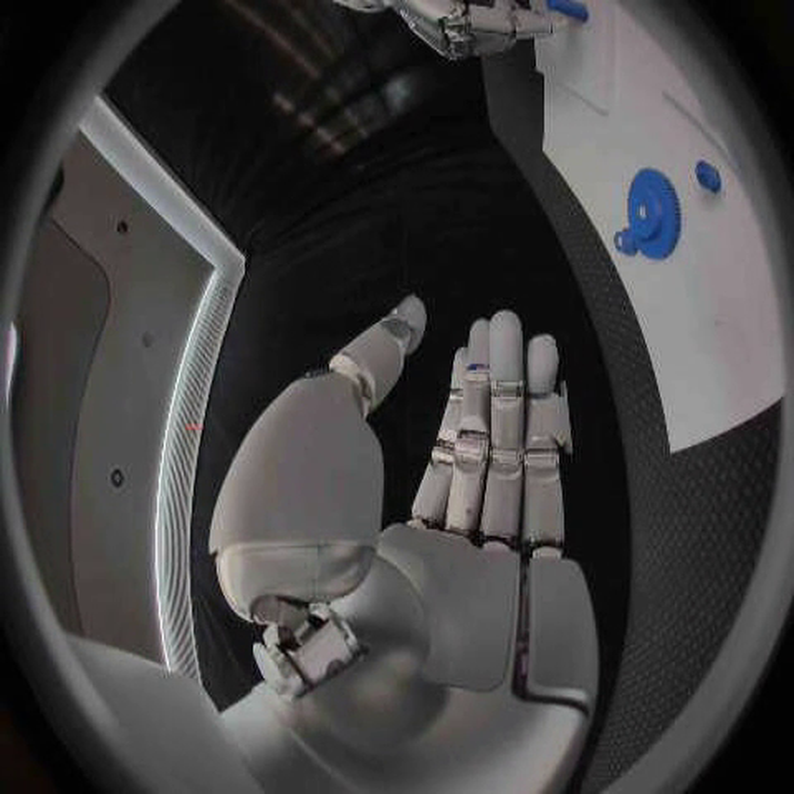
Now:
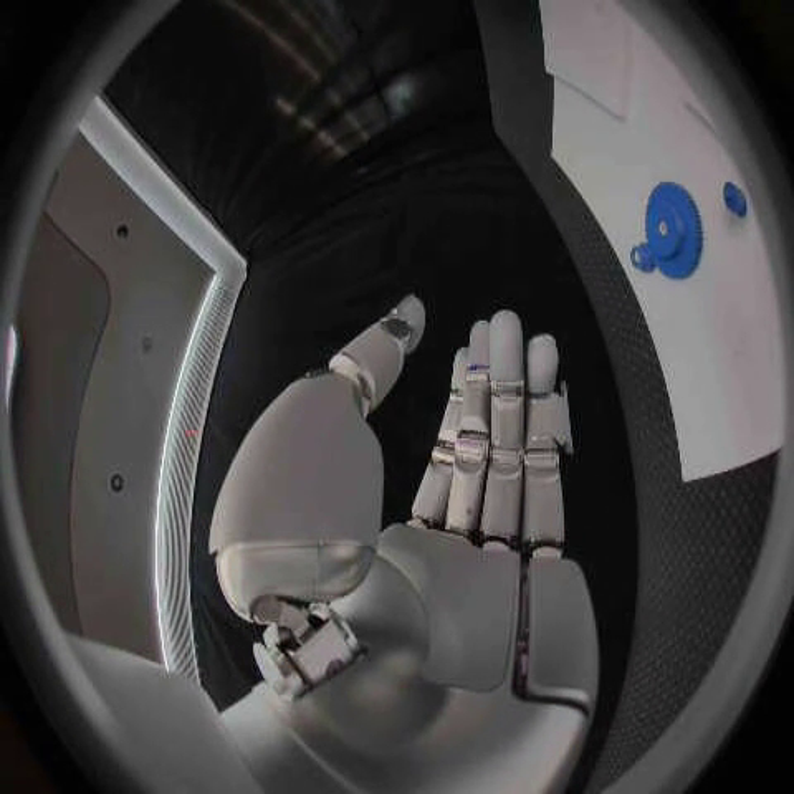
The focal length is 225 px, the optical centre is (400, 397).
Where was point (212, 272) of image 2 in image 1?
[211, 268]
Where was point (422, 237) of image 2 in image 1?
[419, 232]
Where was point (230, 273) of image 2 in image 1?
[229, 270]
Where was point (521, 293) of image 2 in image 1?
[519, 291]
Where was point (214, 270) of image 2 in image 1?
[213, 266]
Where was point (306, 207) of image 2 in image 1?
[305, 204]
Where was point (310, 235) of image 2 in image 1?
[308, 231]
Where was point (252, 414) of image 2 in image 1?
[252, 408]
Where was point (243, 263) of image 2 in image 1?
[242, 260]
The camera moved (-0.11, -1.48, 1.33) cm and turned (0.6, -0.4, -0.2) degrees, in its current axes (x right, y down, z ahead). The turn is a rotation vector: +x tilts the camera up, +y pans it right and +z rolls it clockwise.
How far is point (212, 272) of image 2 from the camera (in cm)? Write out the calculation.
In image 1: (211, 268)
Lens distortion: too large to triangulate
Estimated depth ≈ 115.9 cm
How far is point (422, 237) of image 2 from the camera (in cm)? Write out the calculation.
In image 1: (419, 232)
Lens distortion: too large to triangulate
Estimated depth ≈ 72.3 cm
